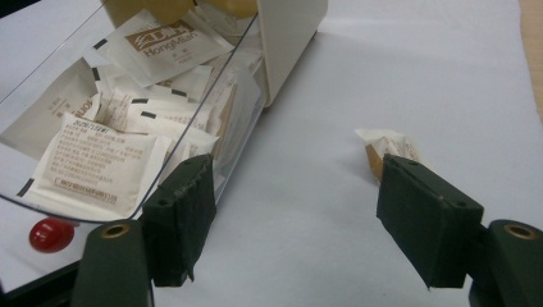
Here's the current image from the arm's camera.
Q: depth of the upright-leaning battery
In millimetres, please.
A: Upright-leaning battery not visible.
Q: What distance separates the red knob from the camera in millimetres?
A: 131
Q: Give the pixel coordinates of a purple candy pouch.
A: Can't see any purple candy pouch.
